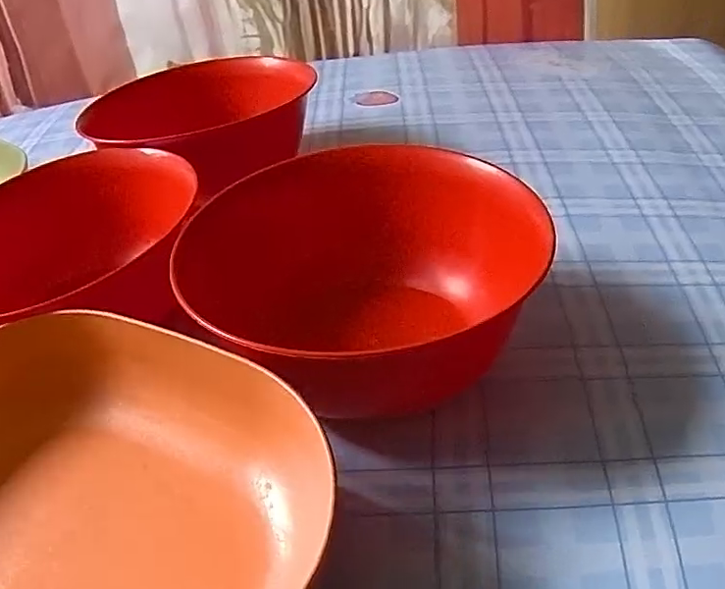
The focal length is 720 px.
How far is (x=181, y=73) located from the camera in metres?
0.396

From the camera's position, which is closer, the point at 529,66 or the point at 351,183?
the point at 351,183

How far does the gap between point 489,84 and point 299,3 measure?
225 millimetres

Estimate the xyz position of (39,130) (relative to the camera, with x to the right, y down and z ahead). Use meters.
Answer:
(-0.230, -0.130, 0.497)

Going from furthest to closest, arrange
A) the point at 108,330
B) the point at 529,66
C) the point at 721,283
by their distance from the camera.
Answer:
the point at 529,66 → the point at 721,283 → the point at 108,330

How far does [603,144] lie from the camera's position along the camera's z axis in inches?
15.09

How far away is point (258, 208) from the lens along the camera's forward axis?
0.880 feet

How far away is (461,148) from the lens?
387 mm

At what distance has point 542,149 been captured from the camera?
0.380 meters

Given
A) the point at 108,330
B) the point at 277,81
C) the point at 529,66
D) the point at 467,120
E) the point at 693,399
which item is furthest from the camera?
the point at 529,66

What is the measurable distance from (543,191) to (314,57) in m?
0.355

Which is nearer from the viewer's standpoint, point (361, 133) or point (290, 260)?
point (290, 260)

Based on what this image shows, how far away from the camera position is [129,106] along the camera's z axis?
379mm

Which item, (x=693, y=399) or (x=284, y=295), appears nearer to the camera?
(x=693, y=399)

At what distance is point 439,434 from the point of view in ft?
0.750

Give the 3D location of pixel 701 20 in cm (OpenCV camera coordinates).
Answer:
(30.5, -25.6, 57.6)

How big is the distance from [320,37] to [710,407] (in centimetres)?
49.6

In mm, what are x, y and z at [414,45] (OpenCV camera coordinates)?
(49, -216, 611)

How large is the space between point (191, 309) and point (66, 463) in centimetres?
5.5

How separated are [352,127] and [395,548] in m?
0.281

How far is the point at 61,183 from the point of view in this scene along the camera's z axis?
31.1 centimetres

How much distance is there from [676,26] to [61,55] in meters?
0.559

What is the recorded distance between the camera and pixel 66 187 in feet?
1.023
